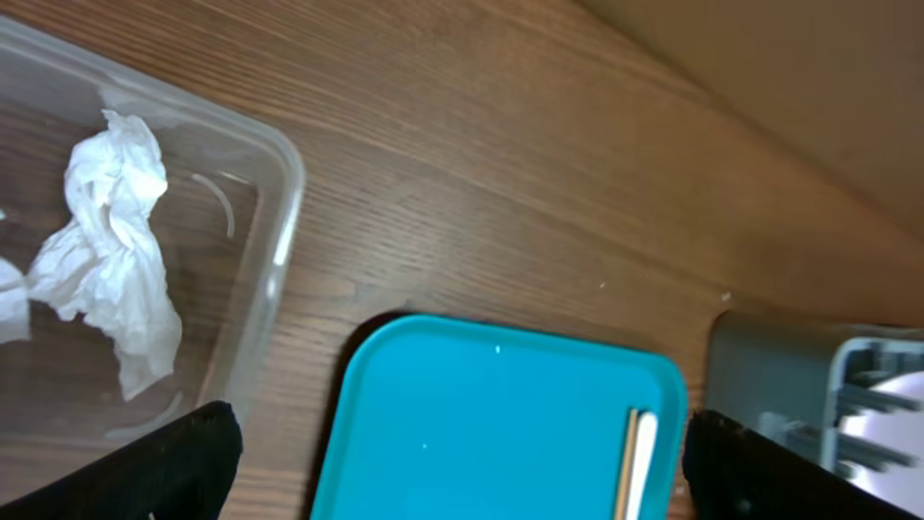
- Can you tell me the distance from the gripper's fingers to the teal tray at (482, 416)? No need to be exact.
- 26 centimetres
